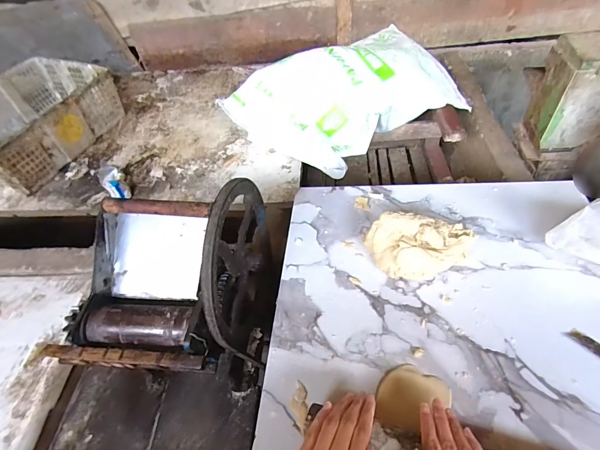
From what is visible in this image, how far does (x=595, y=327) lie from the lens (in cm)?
41.7

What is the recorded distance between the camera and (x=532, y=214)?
536 mm

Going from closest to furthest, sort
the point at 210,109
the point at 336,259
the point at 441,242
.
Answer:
the point at 441,242 → the point at 336,259 → the point at 210,109

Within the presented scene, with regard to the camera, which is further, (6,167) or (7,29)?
(7,29)

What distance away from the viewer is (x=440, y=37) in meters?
1.40

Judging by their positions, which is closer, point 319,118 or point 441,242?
point 441,242

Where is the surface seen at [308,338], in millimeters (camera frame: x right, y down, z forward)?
(13, 153, 466)

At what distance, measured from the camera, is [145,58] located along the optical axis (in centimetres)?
147.7

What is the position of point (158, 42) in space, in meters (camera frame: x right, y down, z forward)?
(-0.555, -0.726, 1.428)

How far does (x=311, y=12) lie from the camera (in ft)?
4.44

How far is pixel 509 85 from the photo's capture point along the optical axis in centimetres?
149.4

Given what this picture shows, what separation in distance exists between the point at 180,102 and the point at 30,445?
1074mm

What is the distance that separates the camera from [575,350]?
393 mm

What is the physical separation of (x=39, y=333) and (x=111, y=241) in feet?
1.36

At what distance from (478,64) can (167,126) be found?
1268 millimetres

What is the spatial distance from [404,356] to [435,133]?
884 millimetres

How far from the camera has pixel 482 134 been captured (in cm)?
100.7

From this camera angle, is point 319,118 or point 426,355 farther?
point 319,118

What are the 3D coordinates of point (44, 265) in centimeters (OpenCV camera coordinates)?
(-64.3, 10.3, 93.5)

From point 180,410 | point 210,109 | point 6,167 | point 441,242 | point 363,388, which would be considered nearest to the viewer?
point 363,388

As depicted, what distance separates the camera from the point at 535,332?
419 millimetres

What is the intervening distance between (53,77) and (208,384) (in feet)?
4.13

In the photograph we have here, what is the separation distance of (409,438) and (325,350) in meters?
0.14
